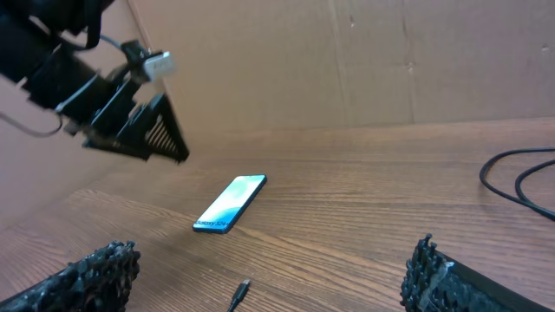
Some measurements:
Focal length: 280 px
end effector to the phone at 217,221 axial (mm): 300
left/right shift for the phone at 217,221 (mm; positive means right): -97
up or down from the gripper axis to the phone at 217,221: down
